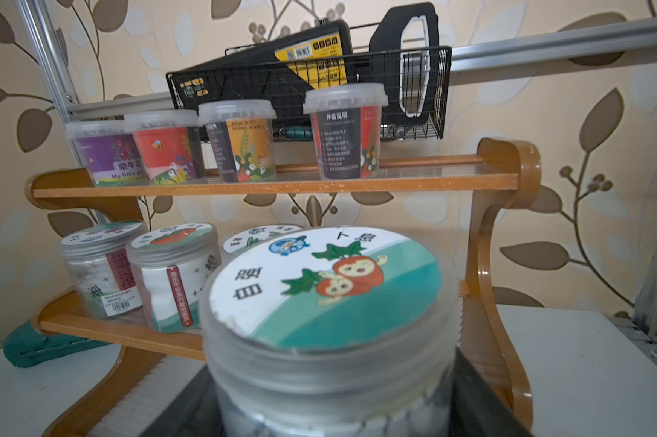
Query: In the image from the wrist camera, what shift lines the gripper up on the fruit-lidded seed container at (331,311)?
Result: 0.0 inches to the left / 1.7 inches up.
Query: How far forward until the jaws are level with the lid at (359,94)?
Result: About 5.5 inches.
Query: Vertically, in the gripper's view, how far is the lid at (359,94) from the jaws' center line?
Result: 3.2 inches up.
Query: is the gripper right of the lid at (359,94)
Return a boolean.
Result: False
